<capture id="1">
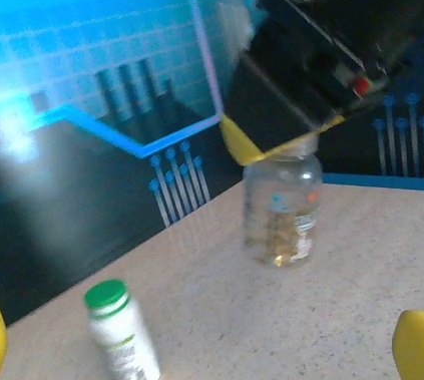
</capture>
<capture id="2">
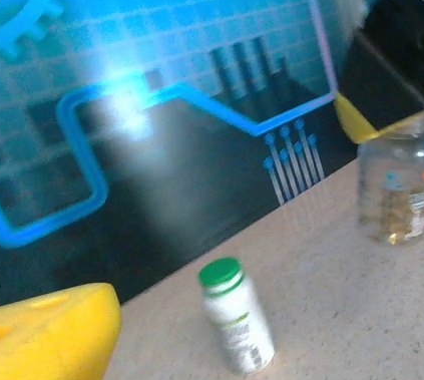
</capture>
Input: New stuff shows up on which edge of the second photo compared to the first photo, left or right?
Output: left
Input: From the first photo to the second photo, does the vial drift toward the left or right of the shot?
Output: right
